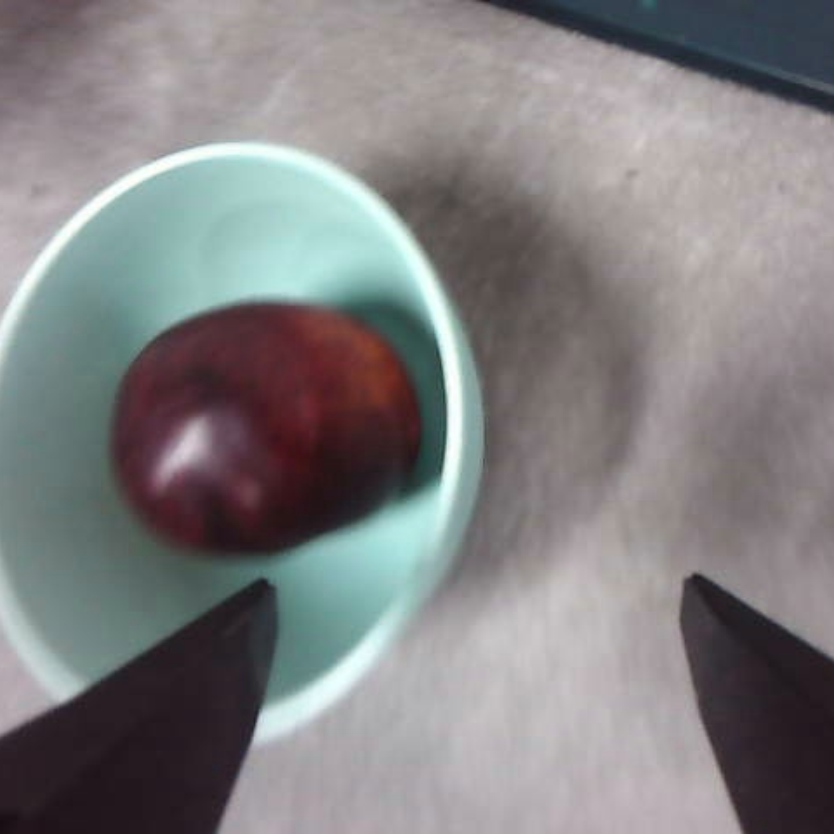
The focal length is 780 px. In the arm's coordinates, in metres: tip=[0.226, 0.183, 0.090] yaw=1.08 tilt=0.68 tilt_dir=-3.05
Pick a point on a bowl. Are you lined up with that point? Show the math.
Bowl: pixel (129, 588)
Where the gripper would land if it went straight down: (592, 590)
Error right in the picture ≈ -0.098 m
Error up in the picture ≈ -0.001 m
Picture right, in the arm's axes = (cos(yaw), sin(yaw)) = (cos(1.08), sin(1.08)) = (0.471, 0.882)
Picture up, in the arm's axes = (-sin(yaw), cos(yaw)) = (-0.882, 0.471)
Move = error right × picture right + error up × picture up = -0.098 × (0.471, 0.882) + (-0.001) × (-0.882, 0.471) = (-0.045, -0.087) m
Target = tip + move = (0.226, 0.183) + (-0.045, -0.087) = (0.181, 0.096) m
Distance to move = √((-0.045)² + (-0.087)²) = 0.098 m
Lined up (within 0.02 m)? 0.098 ≥ 0.02, so no
